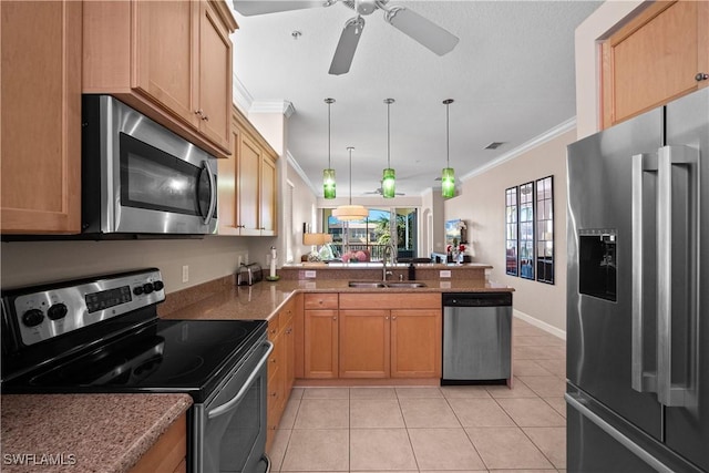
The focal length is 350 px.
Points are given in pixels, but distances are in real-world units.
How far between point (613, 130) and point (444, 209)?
28.7ft

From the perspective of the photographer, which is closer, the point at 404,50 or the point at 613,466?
the point at 613,466

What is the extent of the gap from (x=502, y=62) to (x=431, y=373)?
103 inches

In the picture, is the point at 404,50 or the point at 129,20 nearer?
the point at 129,20

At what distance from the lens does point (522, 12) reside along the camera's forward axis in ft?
7.26

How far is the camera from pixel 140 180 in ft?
3.70

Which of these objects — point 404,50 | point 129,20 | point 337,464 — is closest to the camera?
point 129,20

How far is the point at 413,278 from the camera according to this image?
3547mm

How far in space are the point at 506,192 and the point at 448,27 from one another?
413 cm

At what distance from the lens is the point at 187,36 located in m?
1.33

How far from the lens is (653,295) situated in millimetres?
1079

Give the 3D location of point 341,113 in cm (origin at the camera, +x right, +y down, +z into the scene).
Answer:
(-14, -140, 401)

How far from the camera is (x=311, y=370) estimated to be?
298 centimetres

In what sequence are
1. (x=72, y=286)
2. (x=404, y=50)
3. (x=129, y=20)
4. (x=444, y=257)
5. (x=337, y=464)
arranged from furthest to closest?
1. (x=444, y=257)
2. (x=404, y=50)
3. (x=337, y=464)
4. (x=72, y=286)
5. (x=129, y=20)

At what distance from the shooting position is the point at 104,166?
0.98m

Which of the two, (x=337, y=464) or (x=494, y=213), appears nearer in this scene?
(x=337, y=464)

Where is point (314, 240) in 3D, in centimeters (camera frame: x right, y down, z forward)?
(-92, 10, 803)

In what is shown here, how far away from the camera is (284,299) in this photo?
2.44m

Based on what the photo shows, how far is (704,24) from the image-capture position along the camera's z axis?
1.27 meters

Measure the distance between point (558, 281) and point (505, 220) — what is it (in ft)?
5.59

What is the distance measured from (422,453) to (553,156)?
4092mm

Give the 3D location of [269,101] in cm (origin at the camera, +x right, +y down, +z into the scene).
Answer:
(-88, -140, 364)

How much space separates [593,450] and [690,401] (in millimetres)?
562
